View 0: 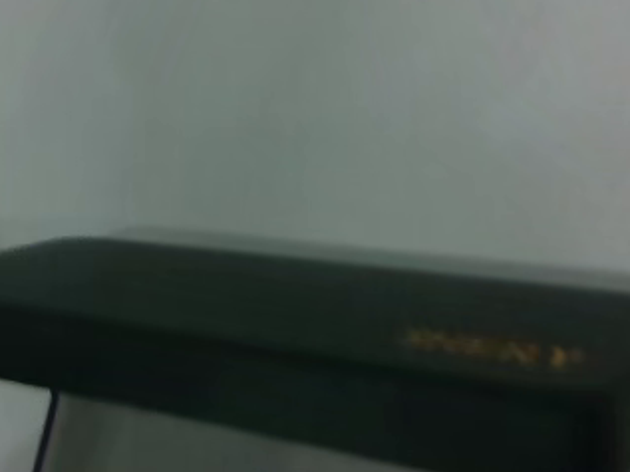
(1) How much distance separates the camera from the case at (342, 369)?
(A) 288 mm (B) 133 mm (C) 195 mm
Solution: (C) 195 mm
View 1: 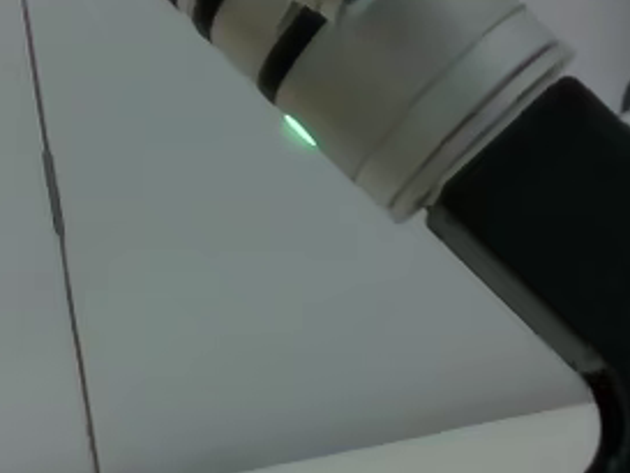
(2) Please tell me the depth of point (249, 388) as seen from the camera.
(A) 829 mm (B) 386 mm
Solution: (A) 829 mm
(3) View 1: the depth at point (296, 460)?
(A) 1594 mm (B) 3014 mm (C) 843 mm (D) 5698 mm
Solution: (C) 843 mm
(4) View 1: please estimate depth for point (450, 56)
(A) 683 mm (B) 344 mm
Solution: (B) 344 mm
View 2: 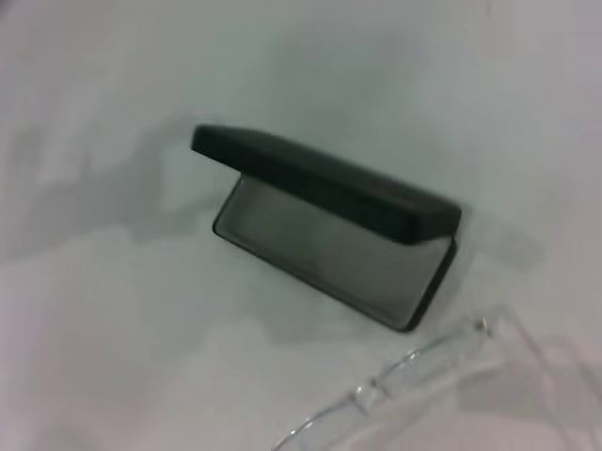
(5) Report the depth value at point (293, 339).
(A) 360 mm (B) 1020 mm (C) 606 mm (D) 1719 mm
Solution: (A) 360 mm
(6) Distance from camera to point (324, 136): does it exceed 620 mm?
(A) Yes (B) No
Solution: (B) No
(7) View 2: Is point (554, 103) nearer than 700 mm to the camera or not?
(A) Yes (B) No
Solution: (A) Yes
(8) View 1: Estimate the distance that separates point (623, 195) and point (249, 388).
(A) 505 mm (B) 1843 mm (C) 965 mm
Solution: (A) 505 mm
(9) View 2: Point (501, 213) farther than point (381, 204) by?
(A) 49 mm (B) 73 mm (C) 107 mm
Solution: (A) 49 mm
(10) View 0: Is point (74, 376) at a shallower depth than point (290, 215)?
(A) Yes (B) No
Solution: (A) Yes
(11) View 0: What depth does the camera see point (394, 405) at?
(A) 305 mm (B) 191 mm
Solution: (B) 191 mm
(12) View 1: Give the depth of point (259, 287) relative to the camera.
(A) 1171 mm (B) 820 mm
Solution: (B) 820 mm
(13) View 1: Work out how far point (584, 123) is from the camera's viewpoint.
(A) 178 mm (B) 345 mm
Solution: (B) 345 mm
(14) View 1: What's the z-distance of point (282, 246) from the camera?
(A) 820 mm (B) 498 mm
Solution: (A) 820 mm
